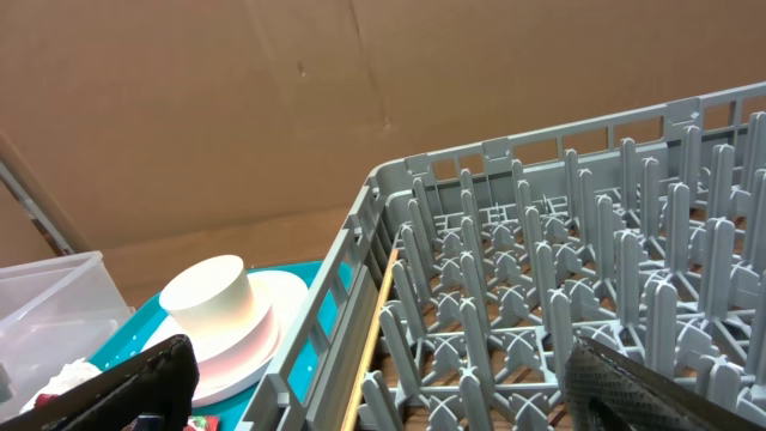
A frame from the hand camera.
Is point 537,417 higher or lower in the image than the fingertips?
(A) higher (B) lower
(B)
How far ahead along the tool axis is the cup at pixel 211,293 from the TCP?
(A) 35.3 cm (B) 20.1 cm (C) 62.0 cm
(B)
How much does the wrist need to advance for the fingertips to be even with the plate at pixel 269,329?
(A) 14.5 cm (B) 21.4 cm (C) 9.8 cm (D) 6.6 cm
(B)
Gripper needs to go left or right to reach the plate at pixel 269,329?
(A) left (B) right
(A)
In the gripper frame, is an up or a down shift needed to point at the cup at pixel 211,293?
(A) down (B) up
(A)
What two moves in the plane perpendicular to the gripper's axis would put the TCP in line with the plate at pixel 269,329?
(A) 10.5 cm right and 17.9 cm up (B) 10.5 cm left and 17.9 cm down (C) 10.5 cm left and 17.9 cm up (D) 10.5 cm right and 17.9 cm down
(B)
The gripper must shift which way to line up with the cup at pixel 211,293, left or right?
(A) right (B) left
(B)
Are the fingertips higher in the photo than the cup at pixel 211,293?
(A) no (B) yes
(A)
